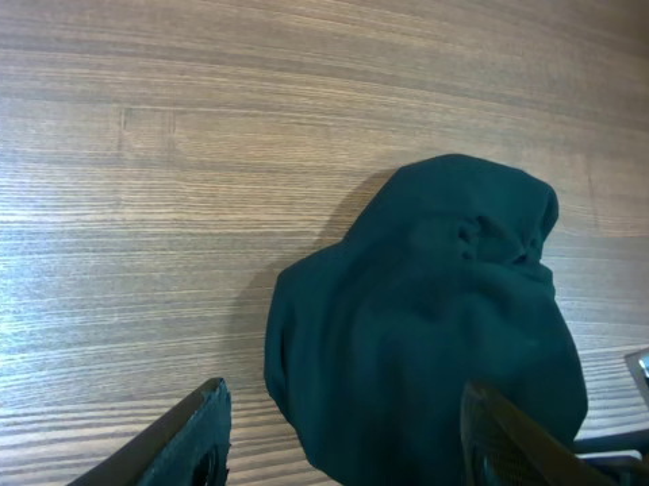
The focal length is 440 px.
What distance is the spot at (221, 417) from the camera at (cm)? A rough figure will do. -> 9 centimetres.
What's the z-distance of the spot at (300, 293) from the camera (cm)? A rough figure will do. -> 34 centimetres.
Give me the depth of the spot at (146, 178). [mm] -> 346 millimetres.
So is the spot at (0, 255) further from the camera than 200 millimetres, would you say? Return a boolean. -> True
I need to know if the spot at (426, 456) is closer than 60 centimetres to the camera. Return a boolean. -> True
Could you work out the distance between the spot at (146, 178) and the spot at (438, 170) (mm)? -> 242 millimetres.
